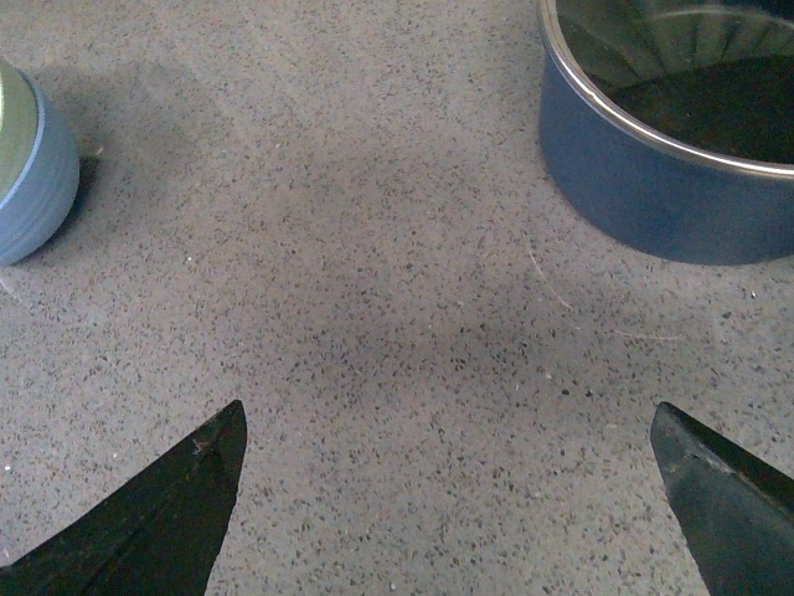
### The blue bowl seen at (37, 204), left of the hand or right of it?
left

### How far forward along the approach axis does the blue bowl seen at (37, 204) sit relative to the gripper's fingertips, in centimeters? Leave out the unit.
19.0

